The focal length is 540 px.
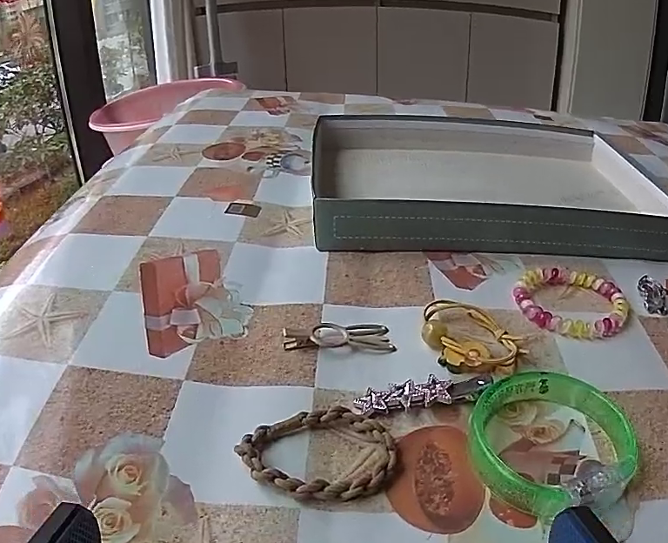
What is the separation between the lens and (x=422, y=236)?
1.136 feet

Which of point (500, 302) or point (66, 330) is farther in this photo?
point (500, 302)

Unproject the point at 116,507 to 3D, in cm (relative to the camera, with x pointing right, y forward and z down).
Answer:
(-8.5, 18.1, 8.9)

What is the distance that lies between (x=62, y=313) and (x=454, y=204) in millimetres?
246

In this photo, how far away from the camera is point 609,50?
1.40m

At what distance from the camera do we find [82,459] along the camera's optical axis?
0.650 ft

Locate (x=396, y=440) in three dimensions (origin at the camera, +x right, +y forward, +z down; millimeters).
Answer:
(27, 217, 71)

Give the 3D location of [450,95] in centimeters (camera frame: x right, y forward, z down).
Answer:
(37.6, 166.8, -58.4)

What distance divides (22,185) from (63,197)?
0.676 ft

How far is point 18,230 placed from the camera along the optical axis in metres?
1.07

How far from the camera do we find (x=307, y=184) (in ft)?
1.48

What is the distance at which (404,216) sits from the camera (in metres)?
0.34

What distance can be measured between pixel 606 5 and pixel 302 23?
3.061 ft

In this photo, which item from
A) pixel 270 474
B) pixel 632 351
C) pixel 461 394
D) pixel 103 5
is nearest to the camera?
pixel 270 474

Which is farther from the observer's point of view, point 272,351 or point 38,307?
point 38,307

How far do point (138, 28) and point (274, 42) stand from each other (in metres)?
0.46

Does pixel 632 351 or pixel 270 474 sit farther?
pixel 632 351

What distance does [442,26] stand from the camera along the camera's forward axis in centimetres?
154.0

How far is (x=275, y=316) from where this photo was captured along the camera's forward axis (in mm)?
291

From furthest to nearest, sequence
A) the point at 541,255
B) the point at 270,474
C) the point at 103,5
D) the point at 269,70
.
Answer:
the point at 269,70 → the point at 103,5 → the point at 541,255 → the point at 270,474

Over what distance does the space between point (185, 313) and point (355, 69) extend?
152.7 cm

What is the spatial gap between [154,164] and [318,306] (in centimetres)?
26.8

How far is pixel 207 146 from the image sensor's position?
519 millimetres
